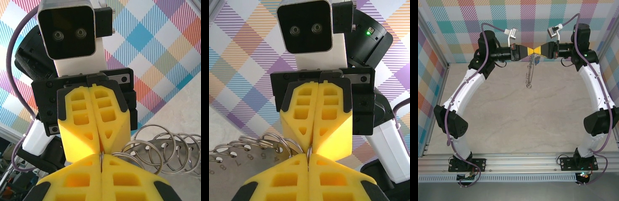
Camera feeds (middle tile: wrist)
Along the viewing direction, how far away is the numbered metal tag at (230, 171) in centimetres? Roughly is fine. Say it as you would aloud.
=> twelve centimetres
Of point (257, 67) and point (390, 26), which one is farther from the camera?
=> point (257, 67)
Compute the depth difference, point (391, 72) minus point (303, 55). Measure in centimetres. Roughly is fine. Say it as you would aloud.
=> forty-six centimetres
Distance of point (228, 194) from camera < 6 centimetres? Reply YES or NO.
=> NO
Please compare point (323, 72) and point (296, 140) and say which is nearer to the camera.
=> point (296, 140)
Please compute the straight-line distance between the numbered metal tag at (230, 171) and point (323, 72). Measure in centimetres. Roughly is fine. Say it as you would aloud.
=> eleven centimetres
